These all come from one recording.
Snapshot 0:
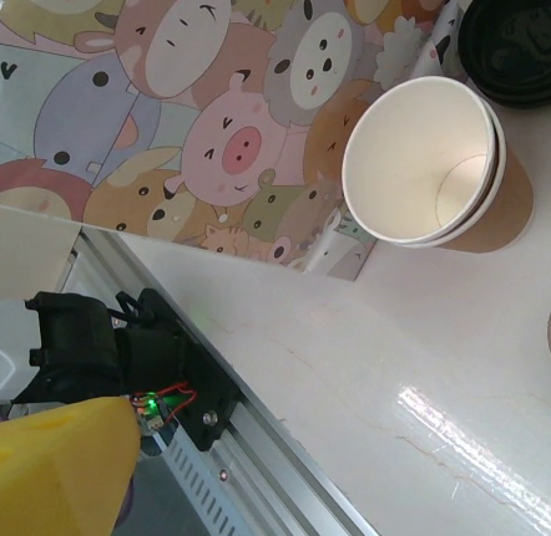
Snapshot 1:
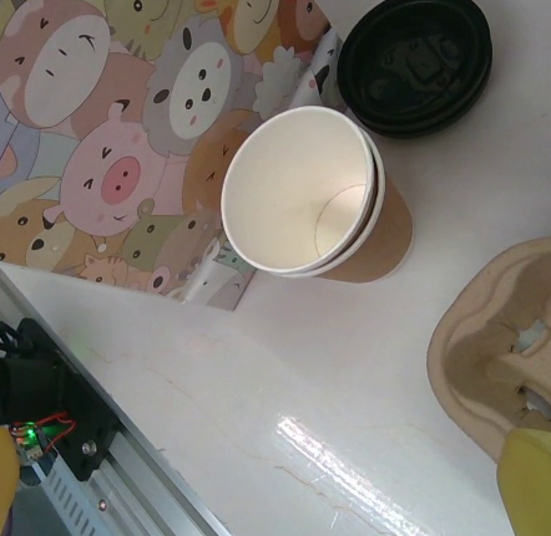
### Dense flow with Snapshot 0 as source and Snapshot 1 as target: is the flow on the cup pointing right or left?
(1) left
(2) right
(1)

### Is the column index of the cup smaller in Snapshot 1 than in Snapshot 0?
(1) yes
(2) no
(1)

